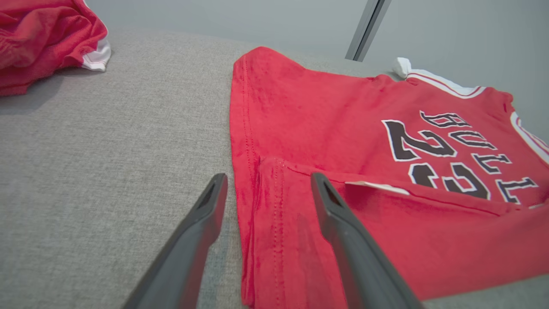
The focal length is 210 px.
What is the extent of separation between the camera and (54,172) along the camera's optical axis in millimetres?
128

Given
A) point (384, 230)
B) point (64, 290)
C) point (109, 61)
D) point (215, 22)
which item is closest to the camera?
point (64, 290)

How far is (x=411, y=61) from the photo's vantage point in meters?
0.66

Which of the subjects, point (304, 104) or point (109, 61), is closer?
point (304, 104)

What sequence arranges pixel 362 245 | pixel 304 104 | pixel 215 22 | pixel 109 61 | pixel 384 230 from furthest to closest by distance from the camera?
pixel 215 22 → pixel 109 61 → pixel 304 104 → pixel 384 230 → pixel 362 245

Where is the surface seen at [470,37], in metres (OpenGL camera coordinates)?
(0.598, 0.335, -0.607)

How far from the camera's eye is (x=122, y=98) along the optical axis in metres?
0.18

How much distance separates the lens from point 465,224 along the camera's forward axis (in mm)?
145

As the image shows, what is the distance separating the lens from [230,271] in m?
0.11

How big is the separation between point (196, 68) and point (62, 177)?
0.544ft

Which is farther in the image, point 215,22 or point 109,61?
point 215,22

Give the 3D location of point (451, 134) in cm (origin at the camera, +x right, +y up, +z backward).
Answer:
(19.2, 1.5, -22.1)

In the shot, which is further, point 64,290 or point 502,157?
point 502,157

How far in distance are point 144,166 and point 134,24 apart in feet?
2.00

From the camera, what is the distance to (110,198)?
124 millimetres

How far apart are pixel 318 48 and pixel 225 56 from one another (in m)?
0.43

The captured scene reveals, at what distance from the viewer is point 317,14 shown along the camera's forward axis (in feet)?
1.84

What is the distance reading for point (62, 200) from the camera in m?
0.12

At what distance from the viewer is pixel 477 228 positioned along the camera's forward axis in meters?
0.14

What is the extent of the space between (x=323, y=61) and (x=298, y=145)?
0.726 ft

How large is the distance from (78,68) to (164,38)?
0.13 metres

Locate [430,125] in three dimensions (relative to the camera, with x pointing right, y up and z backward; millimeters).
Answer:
(171, 24, -226)

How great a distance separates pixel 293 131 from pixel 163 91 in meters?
0.13
